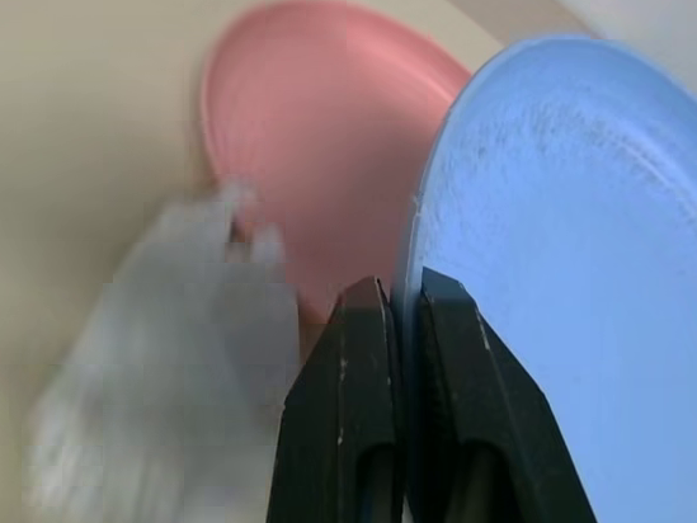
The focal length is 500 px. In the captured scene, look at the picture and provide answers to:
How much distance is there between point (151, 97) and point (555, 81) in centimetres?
15.2

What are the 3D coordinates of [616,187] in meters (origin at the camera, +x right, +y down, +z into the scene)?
(0.094, -0.026, 0.177)

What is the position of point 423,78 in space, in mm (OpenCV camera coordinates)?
(45, -110, 301)

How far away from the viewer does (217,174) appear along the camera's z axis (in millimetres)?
195

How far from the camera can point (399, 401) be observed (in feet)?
0.212

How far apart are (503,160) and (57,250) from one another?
13.8cm

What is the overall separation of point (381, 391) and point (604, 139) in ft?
0.497

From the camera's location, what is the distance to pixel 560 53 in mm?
151

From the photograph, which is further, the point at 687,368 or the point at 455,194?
the point at 687,368

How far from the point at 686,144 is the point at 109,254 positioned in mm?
212

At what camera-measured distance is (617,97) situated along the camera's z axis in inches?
6.87

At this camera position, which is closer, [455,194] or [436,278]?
[436,278]

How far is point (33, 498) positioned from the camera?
0.123 metres

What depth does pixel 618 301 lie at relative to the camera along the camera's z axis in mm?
160

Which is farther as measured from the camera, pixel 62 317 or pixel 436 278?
pixel 62 317

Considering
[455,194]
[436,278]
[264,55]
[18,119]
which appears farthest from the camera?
[264,55]

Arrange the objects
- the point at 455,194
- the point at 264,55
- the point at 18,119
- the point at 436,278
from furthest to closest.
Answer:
1. the point at 264,55
2. the point at 18,119
3. the point at 455,194
4. the point at 436,278

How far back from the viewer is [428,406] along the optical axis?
6.9 centimetres

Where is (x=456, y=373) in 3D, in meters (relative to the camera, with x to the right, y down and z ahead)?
(0.014, 0.015, 0.067)

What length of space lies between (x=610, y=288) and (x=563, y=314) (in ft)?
0.098

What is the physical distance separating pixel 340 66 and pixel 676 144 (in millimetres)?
164

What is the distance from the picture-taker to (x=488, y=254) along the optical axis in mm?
130

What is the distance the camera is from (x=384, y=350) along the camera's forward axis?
7.0cm
